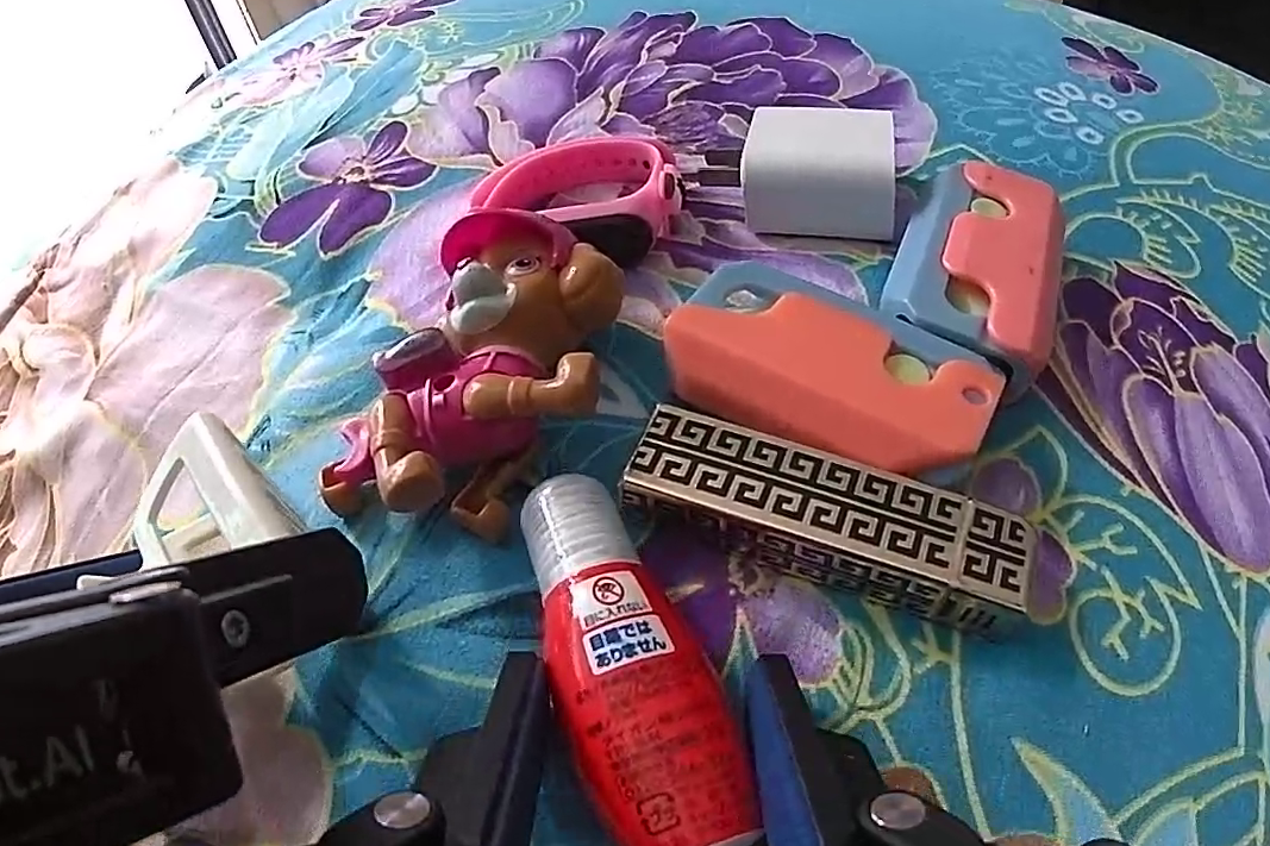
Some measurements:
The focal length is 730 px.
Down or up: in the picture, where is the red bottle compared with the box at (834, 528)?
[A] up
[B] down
B
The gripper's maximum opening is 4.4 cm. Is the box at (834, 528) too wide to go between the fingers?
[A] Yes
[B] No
B
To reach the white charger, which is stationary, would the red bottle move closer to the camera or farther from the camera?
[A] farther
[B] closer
A
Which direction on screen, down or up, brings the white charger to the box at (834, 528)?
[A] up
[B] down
B
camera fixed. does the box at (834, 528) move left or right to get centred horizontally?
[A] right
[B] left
B
